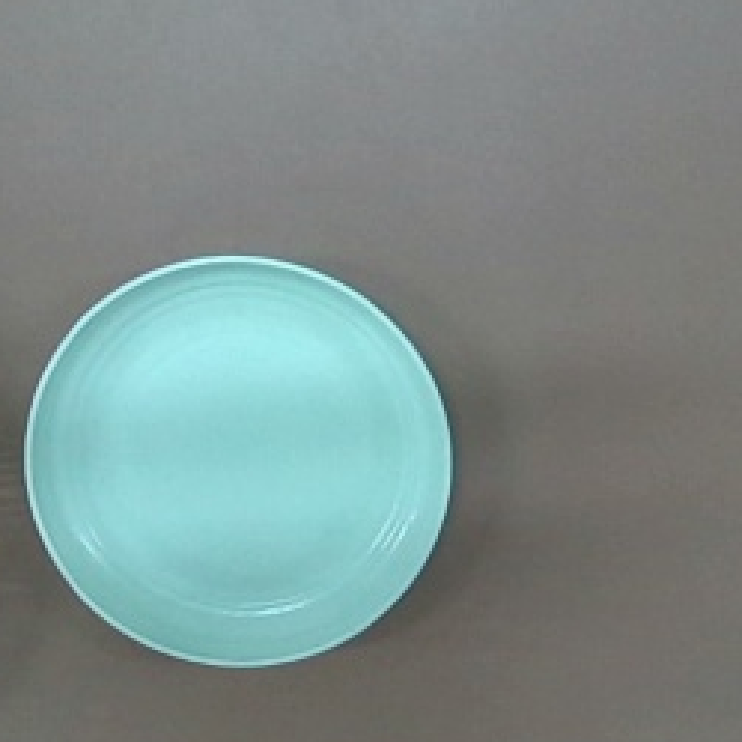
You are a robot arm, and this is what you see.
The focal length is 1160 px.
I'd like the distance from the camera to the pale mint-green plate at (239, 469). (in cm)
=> 55.9
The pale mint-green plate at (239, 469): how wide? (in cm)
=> 19.8
